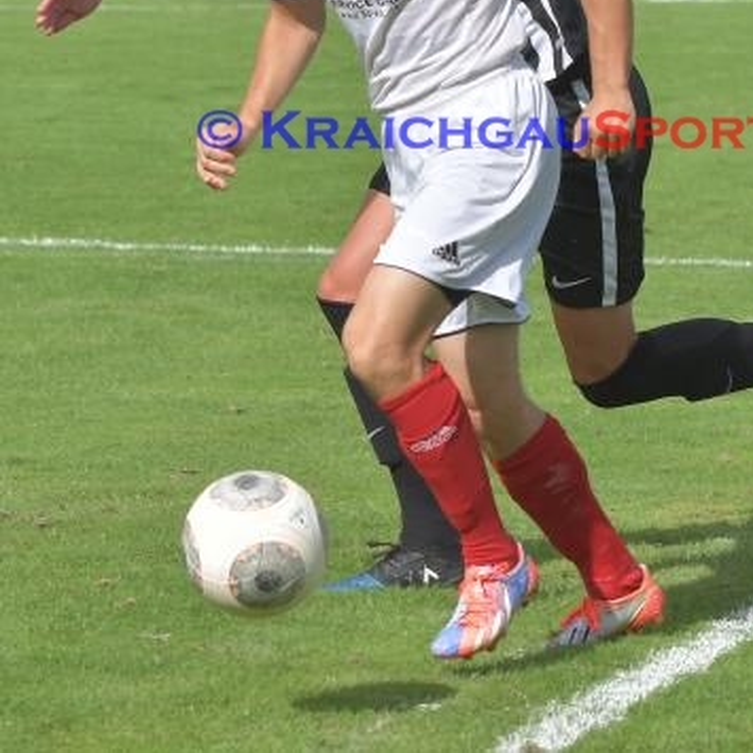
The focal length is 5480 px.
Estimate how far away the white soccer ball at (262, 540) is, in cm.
1084.4
